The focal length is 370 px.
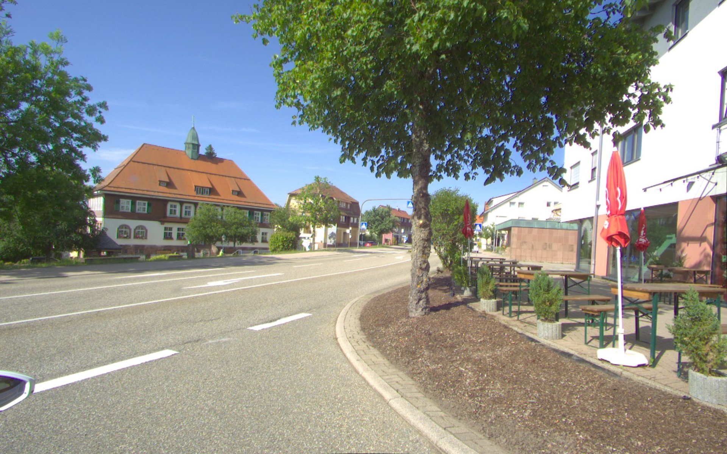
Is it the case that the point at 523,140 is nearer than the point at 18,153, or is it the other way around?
the point at 523,140

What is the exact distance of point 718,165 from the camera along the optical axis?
8.62 meters

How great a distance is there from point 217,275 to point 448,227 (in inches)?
384

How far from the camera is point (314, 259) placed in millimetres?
24207

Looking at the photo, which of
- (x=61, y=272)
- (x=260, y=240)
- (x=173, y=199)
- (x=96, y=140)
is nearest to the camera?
(x=61, y=272)

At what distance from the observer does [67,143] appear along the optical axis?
1624 centimetres

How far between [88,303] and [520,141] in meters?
9.65

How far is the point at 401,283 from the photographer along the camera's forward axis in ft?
42.4

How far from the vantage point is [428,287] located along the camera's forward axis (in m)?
6.43

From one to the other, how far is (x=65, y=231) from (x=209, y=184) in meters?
25.2

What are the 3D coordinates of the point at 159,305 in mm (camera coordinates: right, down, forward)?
(-4441, 1488, 8069)

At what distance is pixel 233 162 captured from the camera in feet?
235

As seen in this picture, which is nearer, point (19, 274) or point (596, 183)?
point (19, 274)

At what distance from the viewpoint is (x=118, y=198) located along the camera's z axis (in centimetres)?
5342

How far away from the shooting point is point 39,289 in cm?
946

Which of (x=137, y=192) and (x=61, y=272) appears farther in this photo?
(x=137, y=192)

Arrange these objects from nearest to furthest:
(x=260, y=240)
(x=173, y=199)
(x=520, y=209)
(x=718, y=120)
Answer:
1. (x=718, y=120)
2. (x=173, y=199)
3. (x=520, y=209)
4. (x=260, y=240)

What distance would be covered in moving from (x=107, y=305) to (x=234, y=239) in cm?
5168

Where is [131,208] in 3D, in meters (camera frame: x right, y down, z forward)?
(-34.25, -3.59, 54.67)

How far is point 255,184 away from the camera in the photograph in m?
71.6

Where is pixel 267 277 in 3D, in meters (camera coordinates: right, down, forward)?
(-3.51, 1.53, 13.48)

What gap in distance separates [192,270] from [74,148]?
7.07 m

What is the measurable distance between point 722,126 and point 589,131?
524 centimetres
